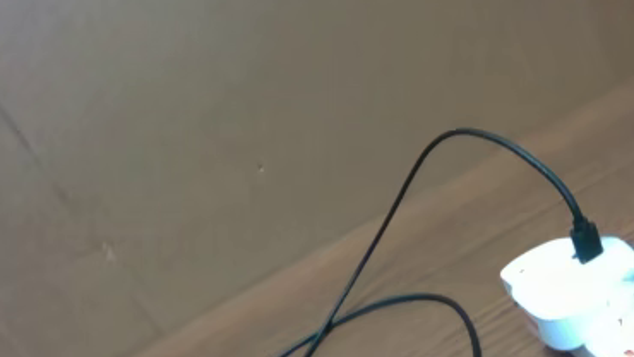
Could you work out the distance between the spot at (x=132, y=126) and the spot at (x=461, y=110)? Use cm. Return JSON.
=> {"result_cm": 35.6}
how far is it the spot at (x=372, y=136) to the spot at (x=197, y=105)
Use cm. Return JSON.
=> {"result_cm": 19.0}
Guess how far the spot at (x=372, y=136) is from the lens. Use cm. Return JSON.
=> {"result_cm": 62.1}
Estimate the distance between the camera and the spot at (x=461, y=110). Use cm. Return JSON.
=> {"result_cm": 62.8}
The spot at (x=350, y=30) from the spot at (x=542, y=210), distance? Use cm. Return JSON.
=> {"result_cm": 26.9}
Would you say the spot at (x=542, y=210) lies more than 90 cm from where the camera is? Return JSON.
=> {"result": false}
